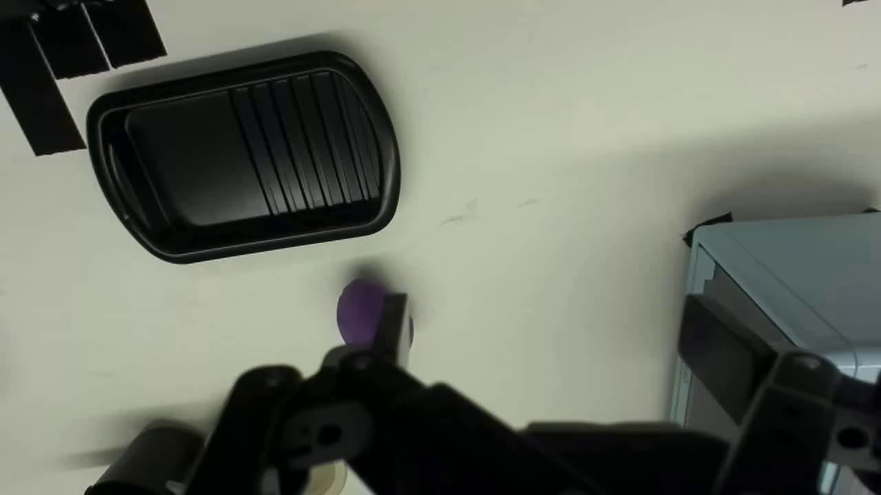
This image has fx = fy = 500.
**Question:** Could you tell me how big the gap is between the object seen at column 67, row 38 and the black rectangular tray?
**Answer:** 20 mm

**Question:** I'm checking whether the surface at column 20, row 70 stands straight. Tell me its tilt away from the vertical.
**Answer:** 89 deg

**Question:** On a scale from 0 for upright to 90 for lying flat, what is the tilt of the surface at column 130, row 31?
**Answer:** 90 deg

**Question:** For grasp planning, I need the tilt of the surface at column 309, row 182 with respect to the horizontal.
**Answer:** 1 deg

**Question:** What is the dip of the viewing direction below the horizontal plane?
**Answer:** 64 deg

